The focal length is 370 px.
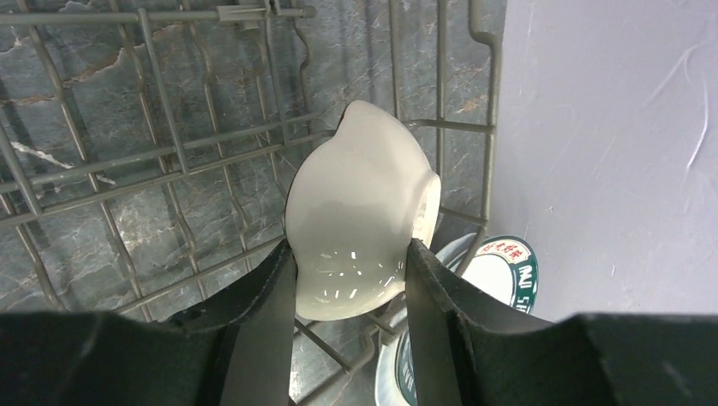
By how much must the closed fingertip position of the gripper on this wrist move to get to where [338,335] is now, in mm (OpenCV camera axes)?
(-15, 95, 162)

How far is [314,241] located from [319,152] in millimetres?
33

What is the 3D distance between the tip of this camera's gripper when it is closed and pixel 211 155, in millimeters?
100

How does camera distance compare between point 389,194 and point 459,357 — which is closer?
point 459,357

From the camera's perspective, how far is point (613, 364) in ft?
0.109

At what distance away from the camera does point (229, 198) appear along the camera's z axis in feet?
0.685

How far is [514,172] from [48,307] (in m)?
0.427

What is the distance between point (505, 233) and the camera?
455 millimetres

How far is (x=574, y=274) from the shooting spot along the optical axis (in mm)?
407

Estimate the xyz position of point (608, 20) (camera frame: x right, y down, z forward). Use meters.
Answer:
(0.228, -0.167, 0.330)

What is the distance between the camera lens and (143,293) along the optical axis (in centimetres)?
19.1

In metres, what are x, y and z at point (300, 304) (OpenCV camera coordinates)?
(-0.022, 0.039, 0.143)

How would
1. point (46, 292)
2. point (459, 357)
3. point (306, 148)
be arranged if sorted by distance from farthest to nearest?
point (306, 148) → point (46, 292) → point (459, 357)

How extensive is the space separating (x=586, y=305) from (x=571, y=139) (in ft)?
0.610

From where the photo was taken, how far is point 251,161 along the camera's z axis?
0.696 ft

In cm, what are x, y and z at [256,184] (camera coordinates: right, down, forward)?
(-6.0, -1.2, 21.8)

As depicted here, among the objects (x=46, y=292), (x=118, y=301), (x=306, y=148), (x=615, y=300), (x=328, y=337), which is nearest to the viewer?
(x=46, y=292)

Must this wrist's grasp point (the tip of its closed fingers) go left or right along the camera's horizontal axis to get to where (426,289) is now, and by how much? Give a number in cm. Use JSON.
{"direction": "right", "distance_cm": 2.0}

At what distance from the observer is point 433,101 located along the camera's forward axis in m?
0.312

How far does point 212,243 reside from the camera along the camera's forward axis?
20.9 cm

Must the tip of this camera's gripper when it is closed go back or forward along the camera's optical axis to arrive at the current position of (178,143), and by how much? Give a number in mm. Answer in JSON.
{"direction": "forward", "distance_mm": 33}

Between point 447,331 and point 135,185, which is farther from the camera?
point 135,185

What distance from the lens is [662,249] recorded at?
0.342 meters

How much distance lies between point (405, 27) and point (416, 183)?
0.177m

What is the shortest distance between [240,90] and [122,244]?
0.098 m

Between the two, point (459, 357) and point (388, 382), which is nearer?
point (459, 357)
